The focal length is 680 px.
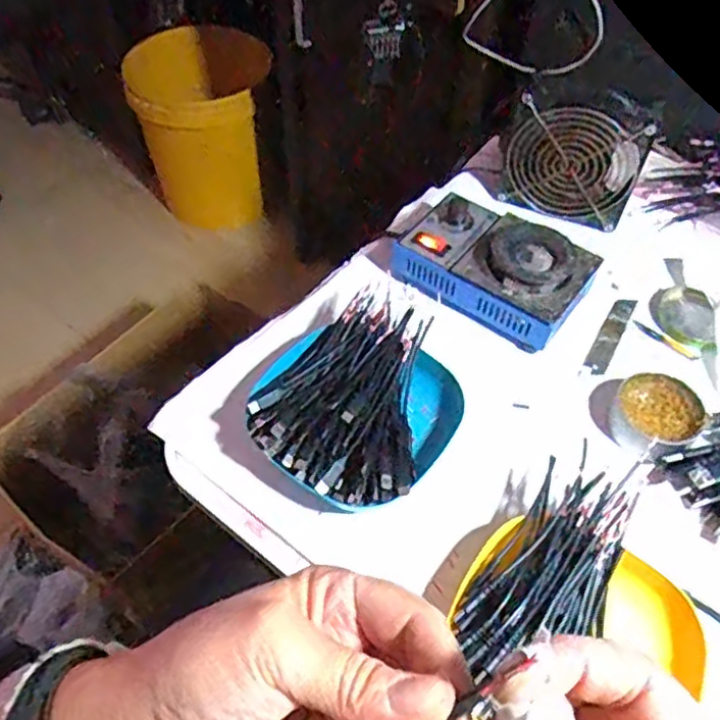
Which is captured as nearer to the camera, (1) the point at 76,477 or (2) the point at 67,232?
(1) the point at 76,477

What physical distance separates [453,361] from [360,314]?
3.21 inches

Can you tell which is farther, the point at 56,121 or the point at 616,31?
the point at 56,121

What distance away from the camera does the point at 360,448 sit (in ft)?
1.516

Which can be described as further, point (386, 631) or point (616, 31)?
point (616, 31)

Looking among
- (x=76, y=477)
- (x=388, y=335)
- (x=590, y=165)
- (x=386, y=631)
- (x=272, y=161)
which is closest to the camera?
(x=386, y=631)

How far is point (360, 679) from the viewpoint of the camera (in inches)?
7.92

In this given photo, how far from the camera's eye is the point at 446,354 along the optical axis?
0.528 meters

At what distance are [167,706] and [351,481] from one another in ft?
0.844

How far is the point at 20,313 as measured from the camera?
165.6 cm

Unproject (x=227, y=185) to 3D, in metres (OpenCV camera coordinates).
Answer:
(-0.274, -0.362, 1.401)

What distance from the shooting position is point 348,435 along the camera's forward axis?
46.3 centimetres

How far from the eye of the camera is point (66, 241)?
1568 mm

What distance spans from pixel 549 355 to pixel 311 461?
22.2 centimetres

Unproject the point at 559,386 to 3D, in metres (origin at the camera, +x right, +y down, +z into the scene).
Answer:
(0.158, 0.021, 0.535)

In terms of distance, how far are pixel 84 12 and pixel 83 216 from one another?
436 millimetres

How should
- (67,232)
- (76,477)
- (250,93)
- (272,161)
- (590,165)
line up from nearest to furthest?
(590,165) → (76,477) → (250,93) → (272,161) → (67,232)

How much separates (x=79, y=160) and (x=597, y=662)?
4.954ft

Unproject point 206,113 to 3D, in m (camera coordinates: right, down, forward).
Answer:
(-0.288, -0.462, 1.268)

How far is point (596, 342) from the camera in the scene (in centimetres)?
56.2

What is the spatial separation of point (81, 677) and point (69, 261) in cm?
152.9

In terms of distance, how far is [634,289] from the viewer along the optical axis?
0.599m

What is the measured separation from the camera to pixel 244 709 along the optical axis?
0.201 metres
